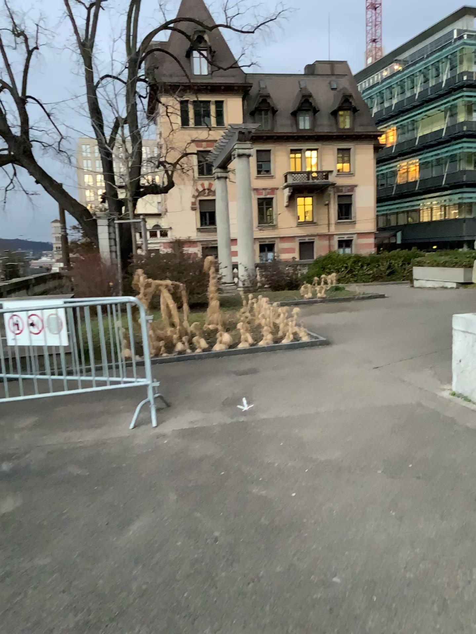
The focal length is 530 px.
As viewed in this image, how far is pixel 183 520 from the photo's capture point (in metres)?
2.92

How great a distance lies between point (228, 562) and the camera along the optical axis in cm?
250

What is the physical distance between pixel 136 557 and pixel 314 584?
896 millimetres

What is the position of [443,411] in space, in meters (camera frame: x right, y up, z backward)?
(1.71, -0.84, -4.35)

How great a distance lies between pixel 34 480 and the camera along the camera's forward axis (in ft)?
11.9

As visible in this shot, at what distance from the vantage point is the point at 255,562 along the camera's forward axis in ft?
8.14

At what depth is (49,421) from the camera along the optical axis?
4.86 m

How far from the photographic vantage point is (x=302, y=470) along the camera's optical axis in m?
3.42

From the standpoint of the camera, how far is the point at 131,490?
3.35m

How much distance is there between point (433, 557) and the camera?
241 centimetres

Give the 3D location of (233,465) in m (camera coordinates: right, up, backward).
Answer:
(-0.03, -1.06, -3.60)

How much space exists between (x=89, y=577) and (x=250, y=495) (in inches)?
40.9

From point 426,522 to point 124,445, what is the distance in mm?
2346

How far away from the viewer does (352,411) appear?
4516 millimetres

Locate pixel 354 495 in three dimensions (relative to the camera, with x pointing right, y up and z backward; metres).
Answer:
(0.68, -1.07, -3.03)
